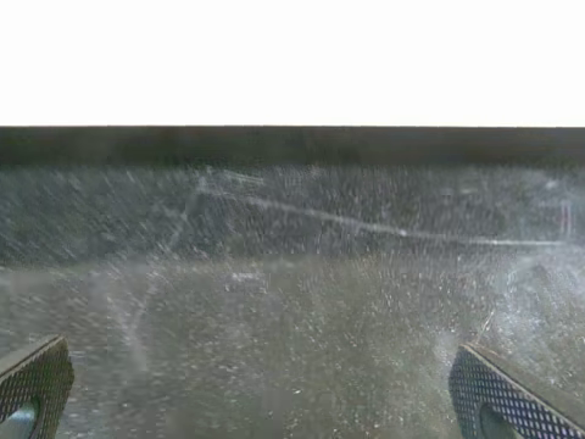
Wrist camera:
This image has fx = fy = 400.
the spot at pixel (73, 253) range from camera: 25.4 cm
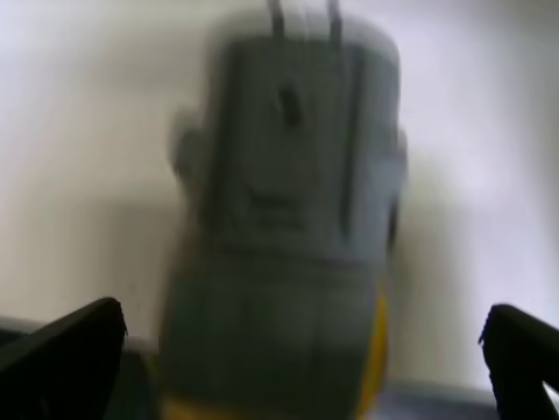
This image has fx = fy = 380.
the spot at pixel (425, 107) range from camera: 13.9 cm
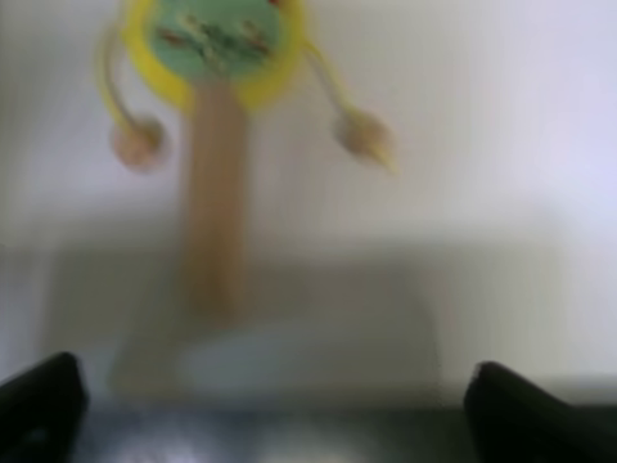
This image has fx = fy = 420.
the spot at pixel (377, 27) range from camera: 13.7 cm
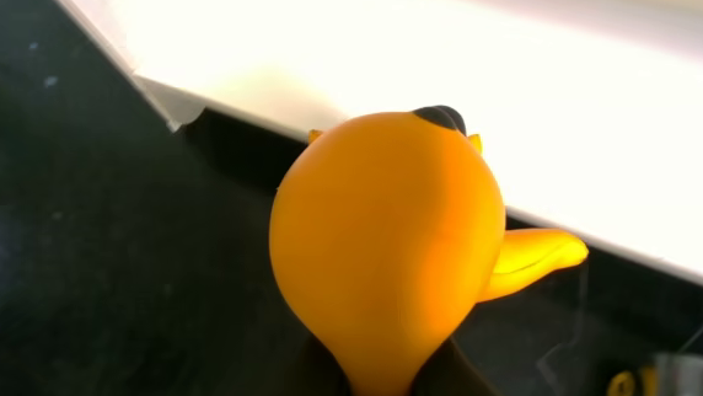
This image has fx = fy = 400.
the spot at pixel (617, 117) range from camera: 25.5 cm
